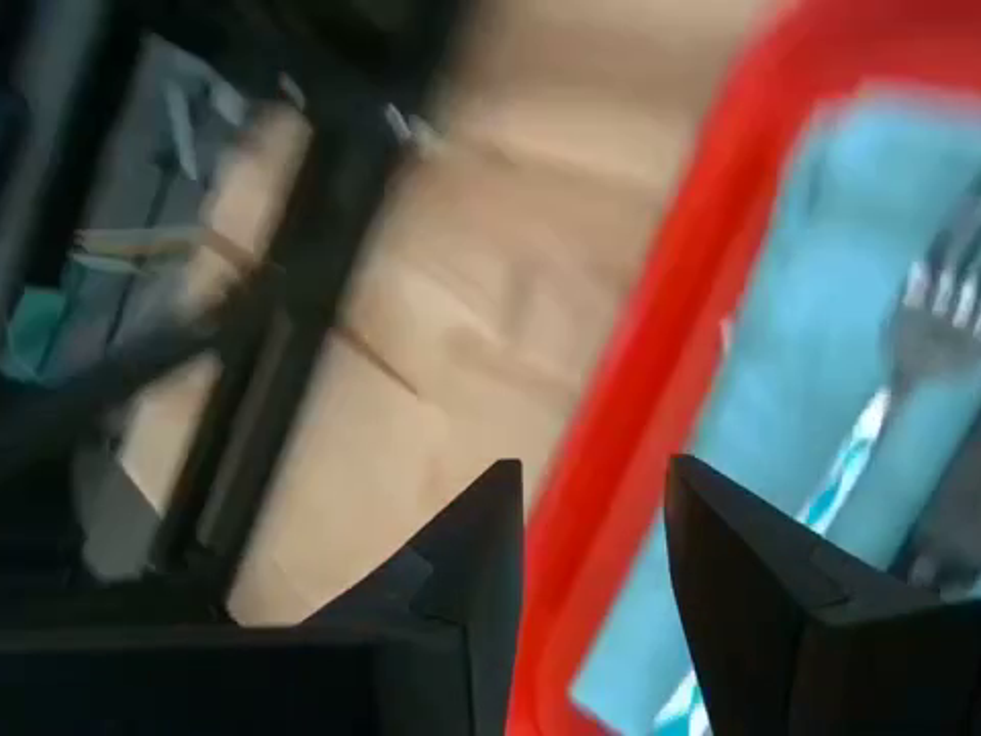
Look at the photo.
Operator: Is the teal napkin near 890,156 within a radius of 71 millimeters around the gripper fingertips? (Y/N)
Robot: N.
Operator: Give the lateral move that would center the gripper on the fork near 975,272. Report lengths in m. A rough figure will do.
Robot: right 0.12
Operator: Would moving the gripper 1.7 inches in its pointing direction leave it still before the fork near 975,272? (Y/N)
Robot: Y.
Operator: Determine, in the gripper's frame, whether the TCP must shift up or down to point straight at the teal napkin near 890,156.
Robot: up
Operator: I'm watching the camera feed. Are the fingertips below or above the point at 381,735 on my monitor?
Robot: Above.
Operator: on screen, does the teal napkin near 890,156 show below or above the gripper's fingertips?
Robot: Above.
